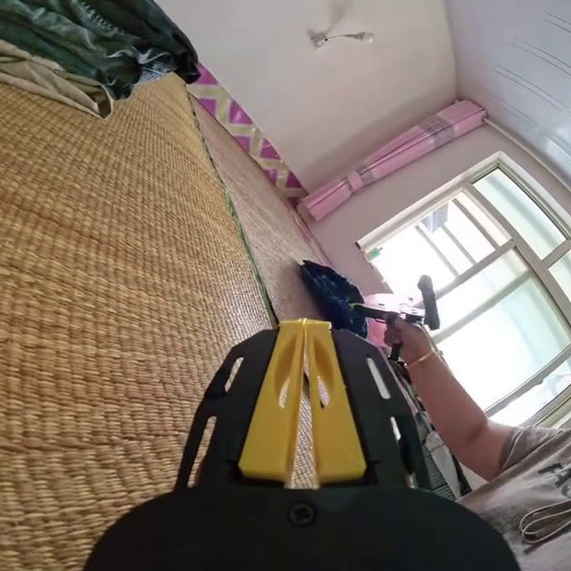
Is the point at [519, 299] in excess of 12 ft from the lens?
nope
Work out how far the point at [493, 350] is from the camera's viewpoint.
roughly 5.9 ft
What is the depth value of the point at [379, 164]?
roughly 8.5 ft
Find the distance between the point at [396, 210] and the camera.
roughly 8.3 ft
Give me the direct distance from the point at [424, 173] to the point at [493, 350].
roughly 6.6 ft
